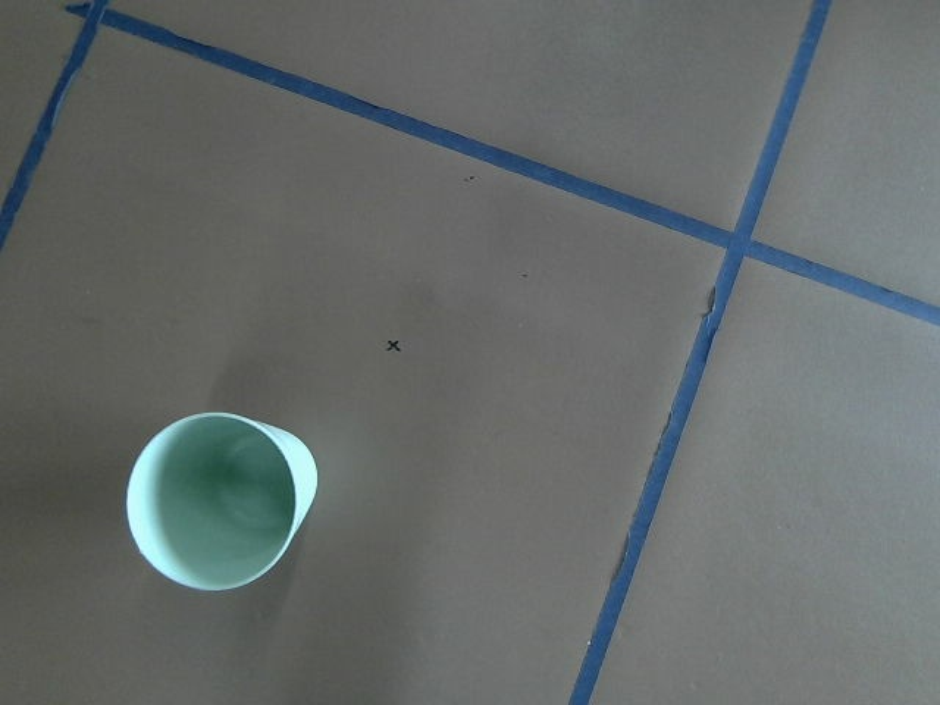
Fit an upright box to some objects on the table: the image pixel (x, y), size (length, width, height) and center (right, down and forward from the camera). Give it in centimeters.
light green cup: [215, 501], [7.4, 7.3, 8.2], [-11.4, 6.8, 33.9] cm

